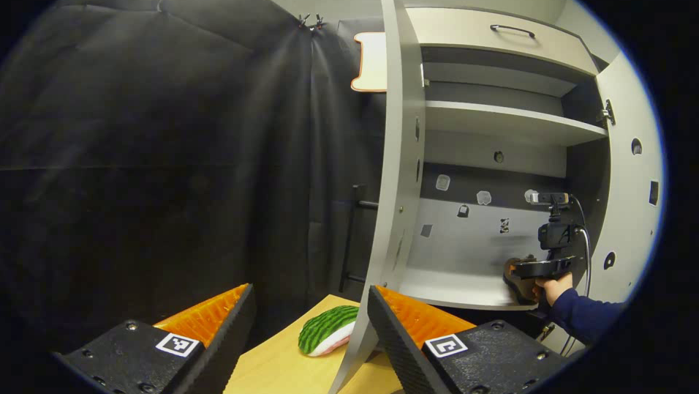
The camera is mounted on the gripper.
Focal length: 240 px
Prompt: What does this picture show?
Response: Two gripper jaws with orange pads face a pale cabinet with its doors open, beside a dark draped backdrop and a green and white object on a yellowish surface.

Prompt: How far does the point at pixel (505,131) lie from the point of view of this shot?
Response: 45.8 cm

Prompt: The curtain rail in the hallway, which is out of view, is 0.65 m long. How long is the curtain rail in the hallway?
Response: 0.65 m

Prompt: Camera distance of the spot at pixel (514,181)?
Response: 53.8 cm

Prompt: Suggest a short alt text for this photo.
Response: A wrist camera view of a gripper near an open cabinet, with a hand holding another device inside it.

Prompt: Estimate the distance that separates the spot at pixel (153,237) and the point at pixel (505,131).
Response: 84.6 cm

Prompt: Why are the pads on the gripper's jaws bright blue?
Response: They aren't blue; they're orange.

